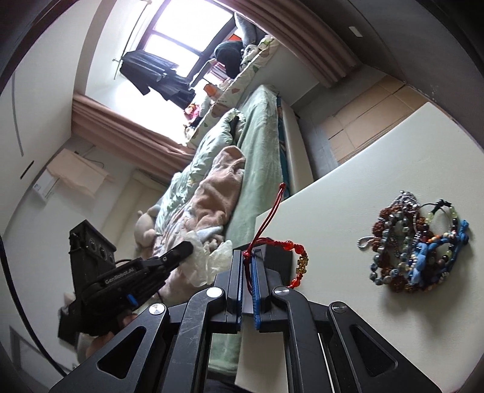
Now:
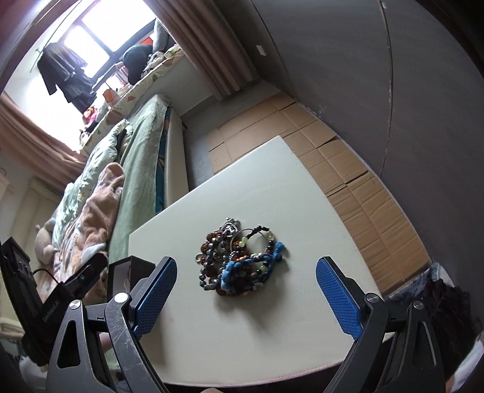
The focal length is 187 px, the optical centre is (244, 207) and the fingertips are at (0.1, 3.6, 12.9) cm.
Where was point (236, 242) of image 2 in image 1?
[420, 220]
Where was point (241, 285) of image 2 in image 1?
[428, 276]
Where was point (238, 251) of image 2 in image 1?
[424, 231]
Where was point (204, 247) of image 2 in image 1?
[377, 226]
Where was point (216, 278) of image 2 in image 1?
[394, 269]
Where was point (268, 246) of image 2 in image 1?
[452, 226]
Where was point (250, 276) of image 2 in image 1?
[437, 263]
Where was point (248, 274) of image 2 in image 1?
[436, 261]
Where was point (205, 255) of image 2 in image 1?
[380, 237]
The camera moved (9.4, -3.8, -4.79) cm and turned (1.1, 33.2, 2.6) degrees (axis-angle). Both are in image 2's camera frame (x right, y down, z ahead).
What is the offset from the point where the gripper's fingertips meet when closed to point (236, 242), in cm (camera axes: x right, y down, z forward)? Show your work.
In image 1: (420, 220)
Lens distortion: too large to triangulate
Depth ≈ 25.2 cm
Right of the camera = (x - centre x) * depth / focal length = (236 - 244) * 25.2 / 187 = -1.1 cm
Down from the camera = (y - centre y) * depth / focal length = (242 - 207) * 25.2 / 187 = 4.7 cm
From the fingertips = (right, down, depth) - fingertips = (-1.1, 4.7, 25.2) - (0.1, 3.6, 12.9) = (-1.2, 1.1, 12.3) cm
If I closed now, would that point be between the fingertips? no
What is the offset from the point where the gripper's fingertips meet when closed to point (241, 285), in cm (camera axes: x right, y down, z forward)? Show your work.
In image 1: (428, 276)
Lens distortion: too large to triangulate
Depth ≈ 21.8 cm
Right of the camera ≈ -0.4 cm
Down from the camera ≈ 9.6 cm
From the fingertips = (right, down, depth) - fingertips = (-0.4, 9.6, 21.8) - (0.1, 3.6, 12.9) = (-0.5, 6.0, 8.9) cm
If I closed now, would that point be between the fingertips? no
